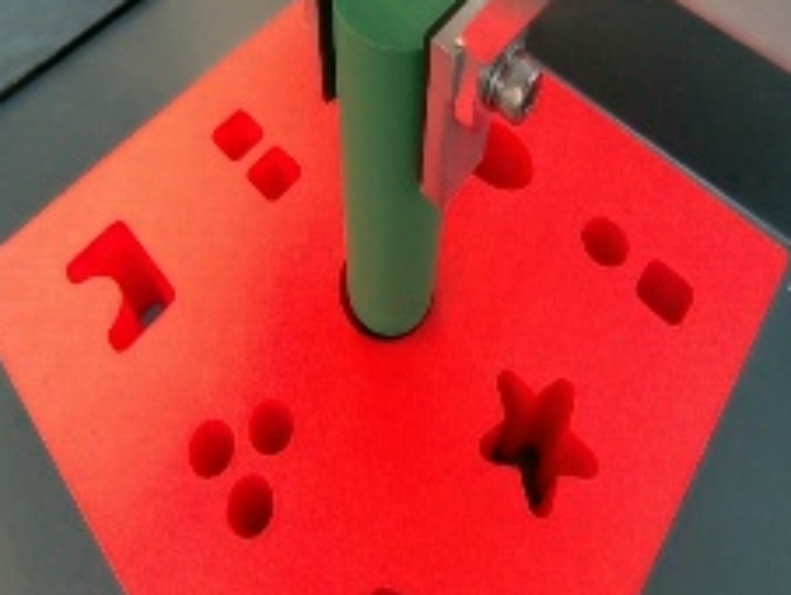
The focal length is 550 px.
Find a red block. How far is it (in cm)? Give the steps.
Location: (264, 477)
Opposite edges: (30, 225), (670, 517)
Size in the image = sqrt((670 - 30)^2 + (517 - 225)^2) = 703 px
Real size ≈ 24.3 cm
Distance from the camera = focal length * real size / size in the image = 550 * 24.3 / 703 = 19.0 cm
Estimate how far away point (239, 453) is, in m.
0.18
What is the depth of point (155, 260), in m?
0.21
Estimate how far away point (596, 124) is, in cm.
24.0
